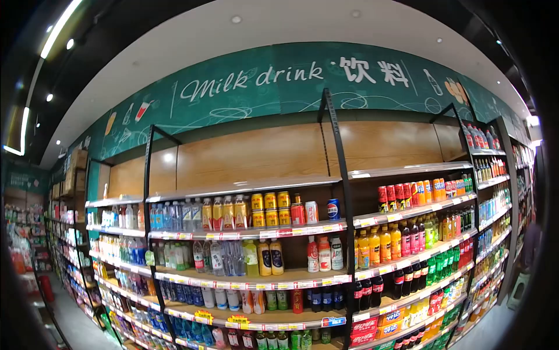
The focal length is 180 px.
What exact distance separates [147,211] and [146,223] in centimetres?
7.3

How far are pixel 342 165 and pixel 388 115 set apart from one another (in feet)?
3.163

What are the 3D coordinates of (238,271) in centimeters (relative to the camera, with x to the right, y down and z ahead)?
(-20.4, 49.1, 93.5)

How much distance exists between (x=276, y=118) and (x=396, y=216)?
1.040 meters

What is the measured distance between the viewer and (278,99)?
3.865 feet

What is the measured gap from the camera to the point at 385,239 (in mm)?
783

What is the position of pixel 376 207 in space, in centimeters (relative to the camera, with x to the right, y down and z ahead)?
(52.1, 11.3, 80.8)

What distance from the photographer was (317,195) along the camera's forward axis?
3.453ft

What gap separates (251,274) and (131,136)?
1675 mm

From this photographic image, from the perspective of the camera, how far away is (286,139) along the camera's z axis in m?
1.329

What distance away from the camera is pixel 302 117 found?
1.281 metres

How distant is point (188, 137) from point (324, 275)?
4.621 feet

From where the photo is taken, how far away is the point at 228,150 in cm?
133.4

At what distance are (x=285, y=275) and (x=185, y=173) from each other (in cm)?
107.4

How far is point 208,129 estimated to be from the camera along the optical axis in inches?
51.62

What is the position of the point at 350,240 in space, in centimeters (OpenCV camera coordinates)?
(36.3, 26.4, 77.5)

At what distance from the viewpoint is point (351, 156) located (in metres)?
1.215

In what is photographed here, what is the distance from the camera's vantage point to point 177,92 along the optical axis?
1304 millimetres
